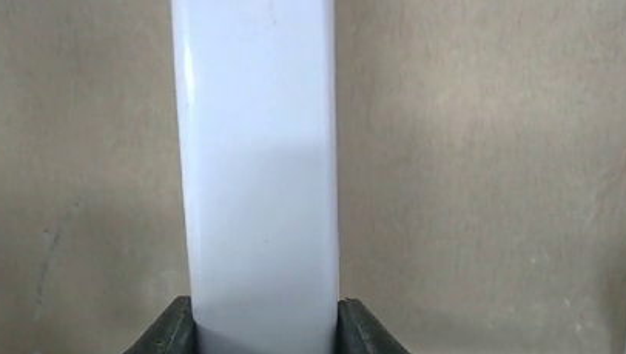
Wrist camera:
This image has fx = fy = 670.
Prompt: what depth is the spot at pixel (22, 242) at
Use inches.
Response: Depth: 6.4 in.

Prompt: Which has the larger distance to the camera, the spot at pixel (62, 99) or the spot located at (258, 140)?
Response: I think the spot at pixel (62, 99).

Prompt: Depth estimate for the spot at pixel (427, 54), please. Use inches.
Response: Close to 6.0 in.

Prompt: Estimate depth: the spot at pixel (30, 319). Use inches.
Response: Looks like 6.6 in.

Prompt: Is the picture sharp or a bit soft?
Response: The picture looks a bit soft and slightly blurry.

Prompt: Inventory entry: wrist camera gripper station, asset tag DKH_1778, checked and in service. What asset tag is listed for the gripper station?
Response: DKH_1778

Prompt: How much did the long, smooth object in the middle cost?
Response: The photo can't tell its price.

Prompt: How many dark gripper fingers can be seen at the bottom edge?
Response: Two dark gripper fingers are visible.

